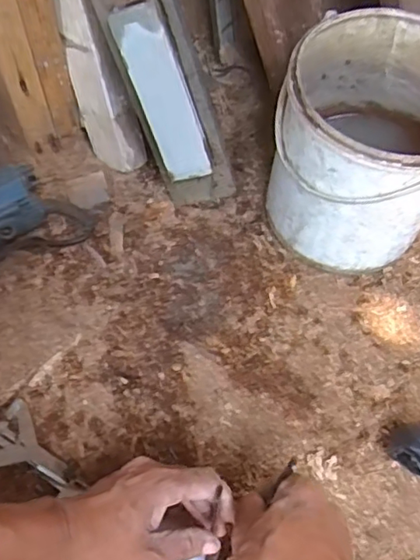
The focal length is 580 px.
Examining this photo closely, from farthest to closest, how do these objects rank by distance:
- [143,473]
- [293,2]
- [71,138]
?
[71,138] > [293,2] > [143,473]

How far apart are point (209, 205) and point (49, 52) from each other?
23.9 cm

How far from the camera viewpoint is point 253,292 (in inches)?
24.62

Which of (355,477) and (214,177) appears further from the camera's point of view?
(214,177)

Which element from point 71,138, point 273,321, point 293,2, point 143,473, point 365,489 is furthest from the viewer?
point 71,138

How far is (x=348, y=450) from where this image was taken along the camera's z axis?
0.55 metres

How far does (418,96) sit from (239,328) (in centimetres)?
30.1

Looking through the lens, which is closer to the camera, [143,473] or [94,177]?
[143,473]

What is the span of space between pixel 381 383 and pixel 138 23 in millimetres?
418

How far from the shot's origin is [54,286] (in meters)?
0.65

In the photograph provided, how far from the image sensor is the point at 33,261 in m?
0.66

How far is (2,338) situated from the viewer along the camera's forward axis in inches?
24.65

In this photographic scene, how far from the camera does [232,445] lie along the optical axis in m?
0.56

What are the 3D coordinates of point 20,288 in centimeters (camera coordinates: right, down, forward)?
(-21.1, 1.1, 64.8)

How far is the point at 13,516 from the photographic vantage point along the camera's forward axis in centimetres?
39.1

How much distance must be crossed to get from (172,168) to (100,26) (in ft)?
0.50

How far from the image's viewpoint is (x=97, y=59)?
638mm

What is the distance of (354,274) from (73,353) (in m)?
0.31

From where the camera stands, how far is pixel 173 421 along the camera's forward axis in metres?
0.57

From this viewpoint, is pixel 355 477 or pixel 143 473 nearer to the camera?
pixel 143 473

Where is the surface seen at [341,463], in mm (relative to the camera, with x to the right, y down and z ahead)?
(126, 174, 542)

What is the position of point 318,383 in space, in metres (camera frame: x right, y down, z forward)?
(0.110, 0.105, 0.581)

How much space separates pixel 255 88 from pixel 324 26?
247 mm
